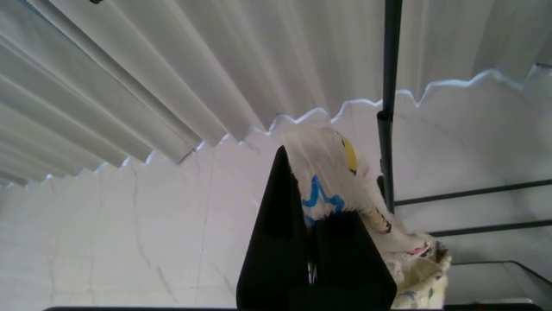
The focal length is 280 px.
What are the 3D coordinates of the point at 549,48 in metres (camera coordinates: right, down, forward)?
(1.111, -0.442, 1.124)

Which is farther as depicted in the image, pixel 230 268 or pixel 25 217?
pixel 25 217

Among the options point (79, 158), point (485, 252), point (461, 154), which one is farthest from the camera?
point (79, 158)

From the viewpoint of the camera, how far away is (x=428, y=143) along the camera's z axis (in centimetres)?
124.0

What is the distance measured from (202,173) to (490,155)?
135.9cm

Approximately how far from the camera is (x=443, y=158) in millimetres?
1187

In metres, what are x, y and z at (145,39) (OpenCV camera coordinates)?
(-0.480, -0.439, 1.025)

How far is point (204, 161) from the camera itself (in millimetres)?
1599

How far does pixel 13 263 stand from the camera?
66.81 inches

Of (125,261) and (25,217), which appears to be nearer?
(125,261)

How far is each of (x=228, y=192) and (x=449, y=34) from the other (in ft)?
3.936

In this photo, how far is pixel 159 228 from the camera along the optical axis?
148.1 cm

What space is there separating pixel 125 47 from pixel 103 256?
112.3 centimetres

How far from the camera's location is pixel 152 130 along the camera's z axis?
146.8 cm

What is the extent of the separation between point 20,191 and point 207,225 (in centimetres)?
163.6

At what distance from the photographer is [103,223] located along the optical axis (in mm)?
1624

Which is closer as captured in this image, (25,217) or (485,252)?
(485,252)

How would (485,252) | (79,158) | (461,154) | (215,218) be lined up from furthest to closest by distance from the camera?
(79,158) → (215,218) → (461,154) → (485,252)

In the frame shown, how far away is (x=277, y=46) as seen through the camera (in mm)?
1129

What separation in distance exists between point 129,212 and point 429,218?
152.8 cm

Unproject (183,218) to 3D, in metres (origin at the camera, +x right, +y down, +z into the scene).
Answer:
(-0.480, 0.320, 1.466)

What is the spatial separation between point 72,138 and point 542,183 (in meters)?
2.190

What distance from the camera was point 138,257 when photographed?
1.438 meters
